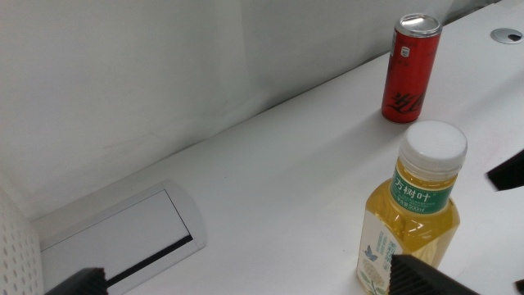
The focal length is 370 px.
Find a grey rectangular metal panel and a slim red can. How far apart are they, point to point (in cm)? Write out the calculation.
Grey rectangular metal panel: at (131, 234), depth ≈ 45.7 cm
Slim red can: at (412, 70), depth ≈ 47.1 cm
Gap across the image ≈ 40.6 cm
Depth gap = 47.1 - 45.7 = 1.4 cm
Straight-line distance = √(gap across the image² + depth gap²) = √(40.6² + 1.4²) = 40.6 cm
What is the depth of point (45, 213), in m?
0.477
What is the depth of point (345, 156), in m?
0.480
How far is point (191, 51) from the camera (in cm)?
44.9
